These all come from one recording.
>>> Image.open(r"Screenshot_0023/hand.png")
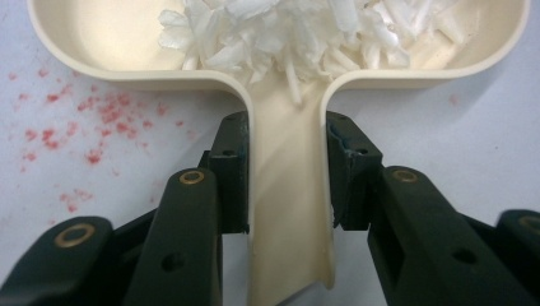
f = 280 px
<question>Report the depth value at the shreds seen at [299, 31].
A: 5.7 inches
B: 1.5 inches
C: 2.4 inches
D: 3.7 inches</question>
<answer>D</answer>
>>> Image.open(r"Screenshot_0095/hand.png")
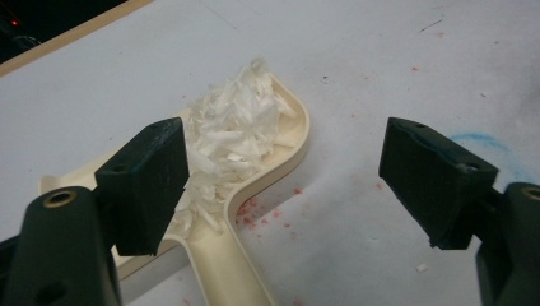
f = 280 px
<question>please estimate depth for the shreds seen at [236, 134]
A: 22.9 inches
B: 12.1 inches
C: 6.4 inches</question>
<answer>C</answer>
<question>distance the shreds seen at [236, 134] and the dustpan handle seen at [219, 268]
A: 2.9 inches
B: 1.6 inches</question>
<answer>A</answer>
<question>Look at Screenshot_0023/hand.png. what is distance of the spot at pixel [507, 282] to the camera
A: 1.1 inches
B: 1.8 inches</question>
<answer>B</answer>
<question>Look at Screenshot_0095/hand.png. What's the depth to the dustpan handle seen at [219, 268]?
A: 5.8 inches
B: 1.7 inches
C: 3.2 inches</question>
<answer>A</answer>
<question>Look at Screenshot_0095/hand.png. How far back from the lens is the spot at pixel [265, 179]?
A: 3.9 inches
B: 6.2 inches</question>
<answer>B</answer>
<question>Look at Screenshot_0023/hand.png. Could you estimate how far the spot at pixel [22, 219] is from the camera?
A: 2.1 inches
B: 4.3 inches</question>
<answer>B</answer>
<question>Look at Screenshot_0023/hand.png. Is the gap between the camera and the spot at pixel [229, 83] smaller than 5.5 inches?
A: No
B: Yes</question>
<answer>B</answer>
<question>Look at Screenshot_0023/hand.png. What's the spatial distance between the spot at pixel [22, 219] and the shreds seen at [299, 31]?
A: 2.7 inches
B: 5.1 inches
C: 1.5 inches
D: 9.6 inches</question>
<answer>B</answer>
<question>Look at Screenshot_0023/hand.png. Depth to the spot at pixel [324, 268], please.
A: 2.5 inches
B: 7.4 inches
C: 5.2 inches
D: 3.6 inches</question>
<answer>D</answer>
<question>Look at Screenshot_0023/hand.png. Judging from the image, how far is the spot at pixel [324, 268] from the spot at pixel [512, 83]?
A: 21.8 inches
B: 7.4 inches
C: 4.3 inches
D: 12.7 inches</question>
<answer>C</answer>
